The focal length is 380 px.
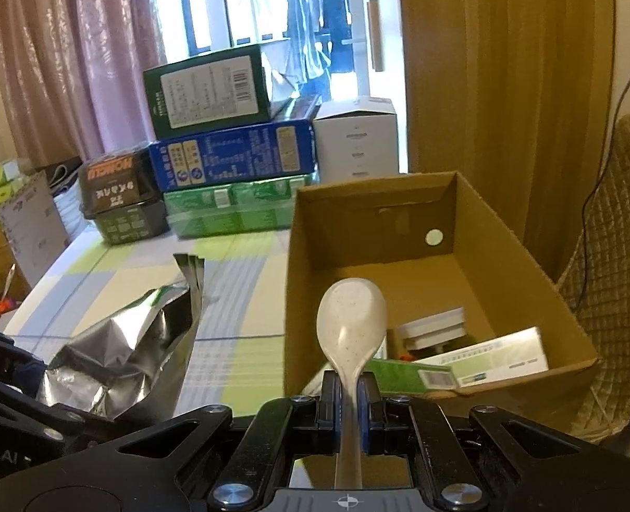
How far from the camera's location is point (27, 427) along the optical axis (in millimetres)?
83

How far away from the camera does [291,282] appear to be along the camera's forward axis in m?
0.335

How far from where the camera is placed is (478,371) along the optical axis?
286 mm

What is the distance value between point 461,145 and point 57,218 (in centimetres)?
153.2

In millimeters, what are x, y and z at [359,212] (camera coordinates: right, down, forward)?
(57, -56, 502)

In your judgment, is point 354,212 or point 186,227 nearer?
point 354,212

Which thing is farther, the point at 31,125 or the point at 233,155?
the point at 31,125

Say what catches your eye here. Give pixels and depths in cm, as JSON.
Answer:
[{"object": "box", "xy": [505, 261], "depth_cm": 35.9}, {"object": "spoon", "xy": [351, 324], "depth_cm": 15.4}]

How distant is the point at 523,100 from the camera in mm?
696

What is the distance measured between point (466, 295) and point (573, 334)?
0.234m

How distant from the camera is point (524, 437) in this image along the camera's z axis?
0.073 metres

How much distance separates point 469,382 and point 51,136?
2121mm

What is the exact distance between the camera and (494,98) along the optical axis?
701mm

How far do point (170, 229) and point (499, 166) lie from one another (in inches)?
27.97

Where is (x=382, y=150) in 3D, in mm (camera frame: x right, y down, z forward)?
(104, -169, 600)

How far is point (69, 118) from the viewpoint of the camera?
1485mm

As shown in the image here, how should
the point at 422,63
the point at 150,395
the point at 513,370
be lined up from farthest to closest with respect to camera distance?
the point at 422,63 → the point at 513,370 → the point at 150,395

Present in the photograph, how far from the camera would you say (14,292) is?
1088 mm
